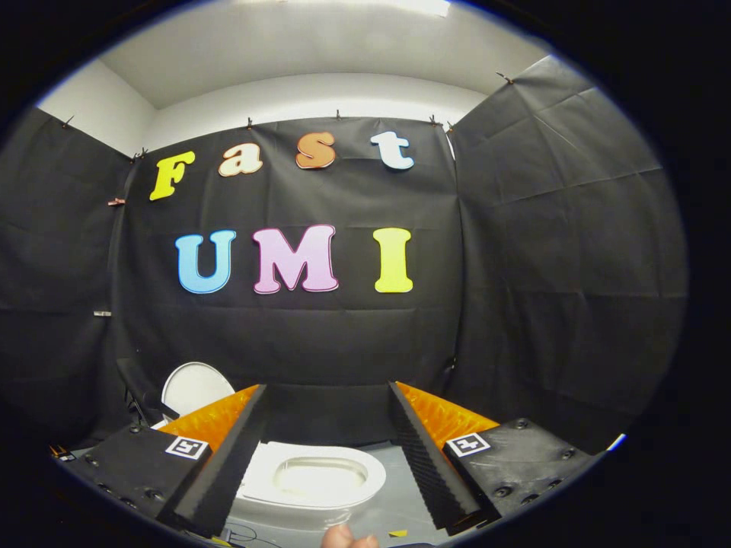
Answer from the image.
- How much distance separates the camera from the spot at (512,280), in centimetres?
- It's about 78.8 centimetres away.
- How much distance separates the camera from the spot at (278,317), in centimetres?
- It's about 99.3 centimetres away.
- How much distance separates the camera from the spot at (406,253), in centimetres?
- It's about 106.2 centimetres away.
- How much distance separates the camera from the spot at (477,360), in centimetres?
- It's about 91.5 centimetres away.
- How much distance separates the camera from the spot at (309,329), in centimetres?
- It's about 100.0 centimetres away.
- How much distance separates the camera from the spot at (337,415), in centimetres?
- It's about 98.6 centimetres away.
